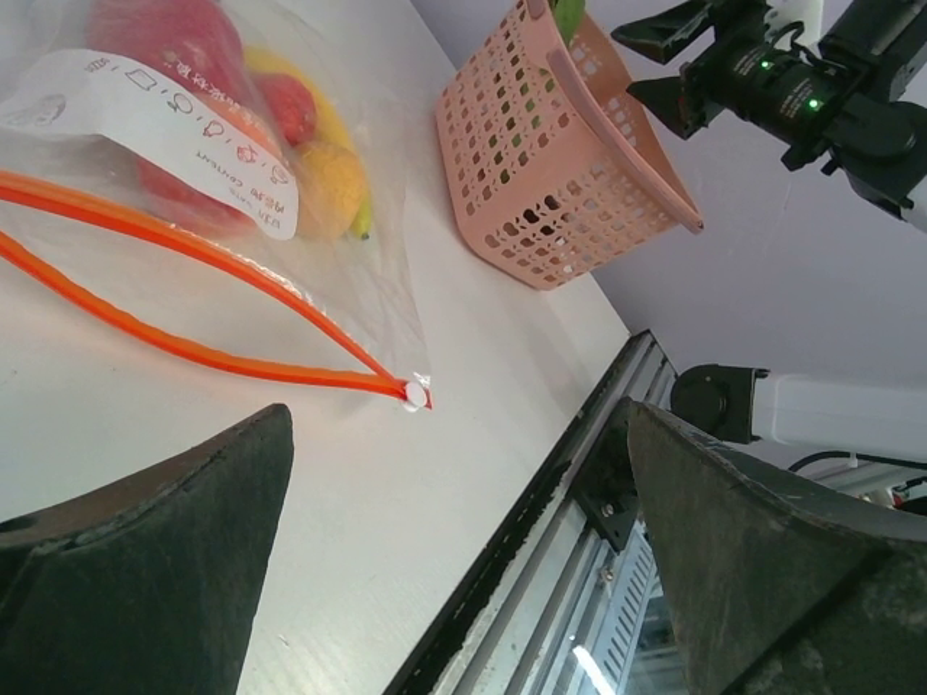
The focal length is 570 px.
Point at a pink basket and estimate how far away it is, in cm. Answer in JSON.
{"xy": [561, 177], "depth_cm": 45.8}
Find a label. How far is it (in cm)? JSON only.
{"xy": [78, 90], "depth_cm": 21.9}
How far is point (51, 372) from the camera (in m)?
0.23
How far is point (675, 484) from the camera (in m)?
0.12
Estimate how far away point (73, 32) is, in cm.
27.6
